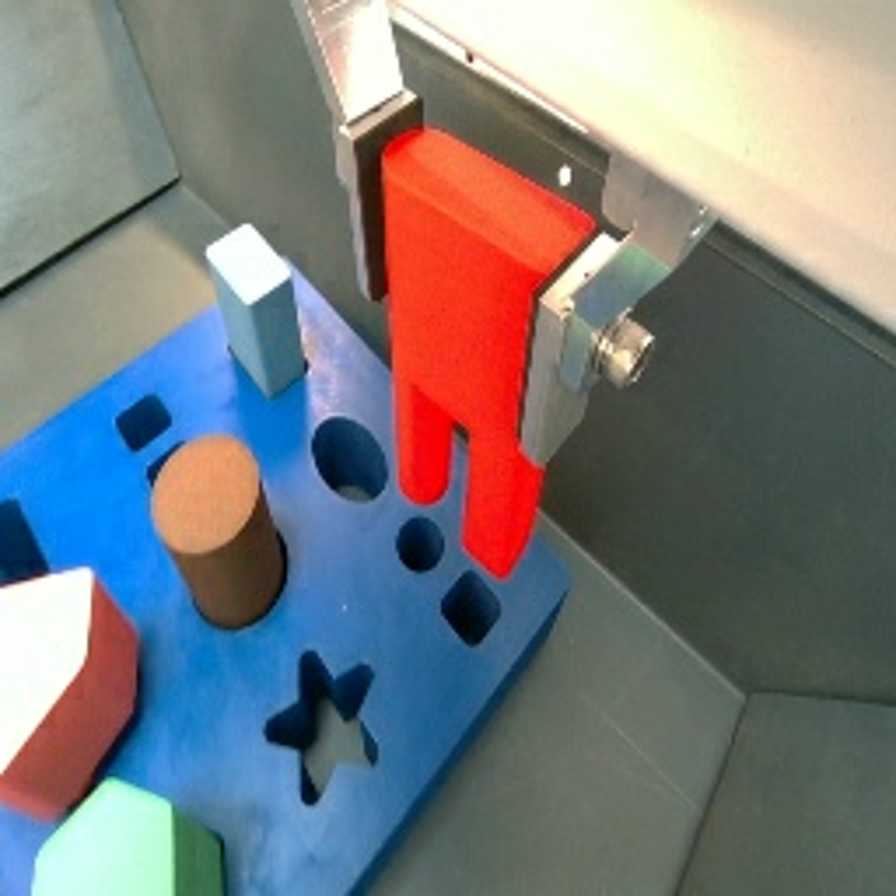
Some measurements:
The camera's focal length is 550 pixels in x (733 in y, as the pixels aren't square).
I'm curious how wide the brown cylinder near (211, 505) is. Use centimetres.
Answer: Roughly 3.7 cm.
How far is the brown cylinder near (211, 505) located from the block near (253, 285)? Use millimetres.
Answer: Roughly 91 mm.
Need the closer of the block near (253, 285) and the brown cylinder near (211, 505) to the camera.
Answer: The brown cylinder.
